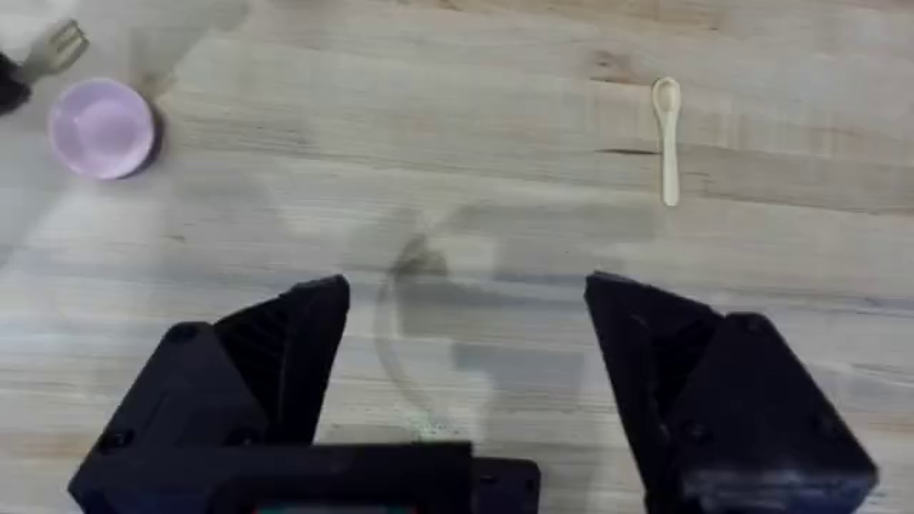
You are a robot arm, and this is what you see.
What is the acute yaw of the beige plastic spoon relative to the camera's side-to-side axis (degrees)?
90°.
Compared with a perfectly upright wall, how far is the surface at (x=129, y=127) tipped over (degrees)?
82°.
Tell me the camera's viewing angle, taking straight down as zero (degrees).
5°.
